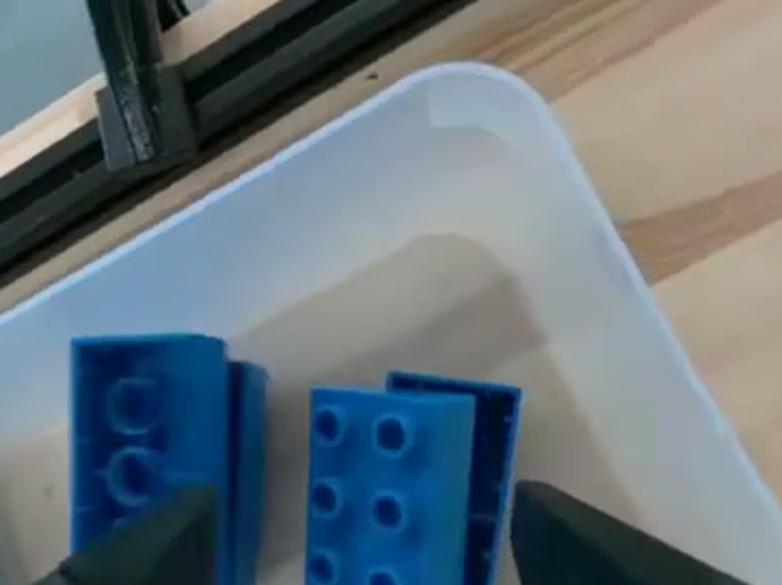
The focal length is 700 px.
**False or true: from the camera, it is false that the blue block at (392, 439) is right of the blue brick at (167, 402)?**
False

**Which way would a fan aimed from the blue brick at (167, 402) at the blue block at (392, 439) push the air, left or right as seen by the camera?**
Right

